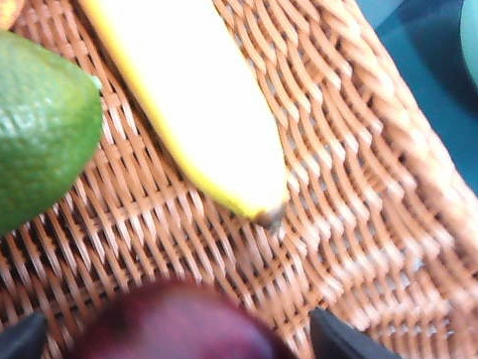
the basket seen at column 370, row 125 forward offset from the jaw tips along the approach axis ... 4.2cm
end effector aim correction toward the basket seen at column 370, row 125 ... right by 6.1cm and up by 4.7cm
